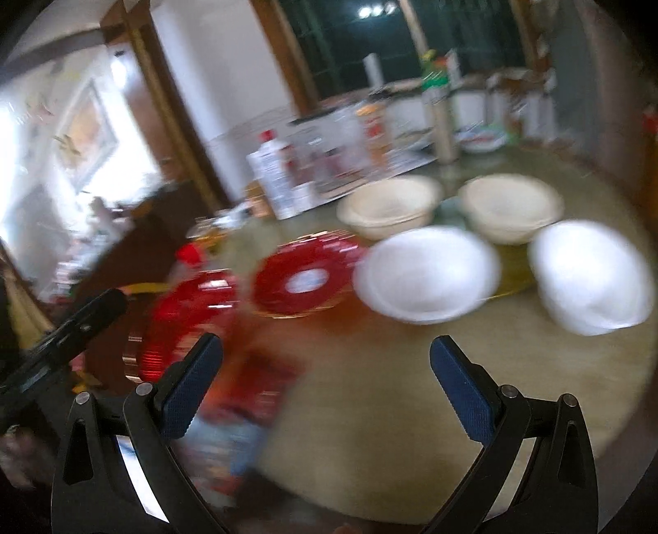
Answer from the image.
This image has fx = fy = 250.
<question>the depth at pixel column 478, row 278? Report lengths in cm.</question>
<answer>I'd estimate 19.8 cm.</answer>
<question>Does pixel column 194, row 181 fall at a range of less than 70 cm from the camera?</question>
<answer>no</answer>
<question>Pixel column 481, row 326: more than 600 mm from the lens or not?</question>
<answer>no</answer>
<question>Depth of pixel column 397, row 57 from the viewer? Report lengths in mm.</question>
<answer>1167 mm, roughly.</answer>
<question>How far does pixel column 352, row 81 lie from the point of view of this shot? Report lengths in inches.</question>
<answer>About 53.7 in from the camera.</answer>
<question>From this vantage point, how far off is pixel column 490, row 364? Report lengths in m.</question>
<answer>0.200 m.</answer>
